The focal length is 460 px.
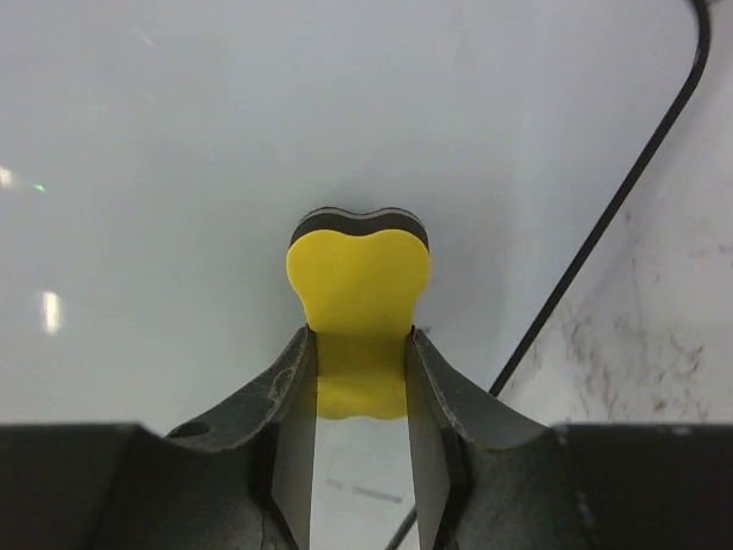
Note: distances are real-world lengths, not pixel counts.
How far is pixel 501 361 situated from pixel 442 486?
16.1 cm

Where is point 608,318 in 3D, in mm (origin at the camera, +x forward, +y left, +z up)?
(201, -106, -19)

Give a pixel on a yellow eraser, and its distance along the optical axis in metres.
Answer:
(359, 285), 0.127 metres

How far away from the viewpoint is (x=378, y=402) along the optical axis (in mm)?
150

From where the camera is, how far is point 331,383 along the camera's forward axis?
146 mm

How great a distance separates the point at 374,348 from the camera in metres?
0.140

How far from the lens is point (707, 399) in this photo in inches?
6.76

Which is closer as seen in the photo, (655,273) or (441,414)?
(441,414)

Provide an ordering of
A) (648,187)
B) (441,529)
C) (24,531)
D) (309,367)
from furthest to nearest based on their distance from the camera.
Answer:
(648,187)
(309,367)
(441,529)
(24,531)

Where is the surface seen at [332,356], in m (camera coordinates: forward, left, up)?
(0.141, 0.010, -0.025)

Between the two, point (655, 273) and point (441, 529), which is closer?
point (441, 529)

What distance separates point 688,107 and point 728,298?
0.086 meters

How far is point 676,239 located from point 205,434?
0.200 metres

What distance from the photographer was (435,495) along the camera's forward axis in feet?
0.244

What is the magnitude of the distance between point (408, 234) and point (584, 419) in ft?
0.447

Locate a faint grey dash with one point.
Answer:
[359,492]

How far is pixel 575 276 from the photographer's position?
0.214 m

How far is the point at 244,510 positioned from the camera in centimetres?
5.8

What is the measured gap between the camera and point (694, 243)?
7.35 inches
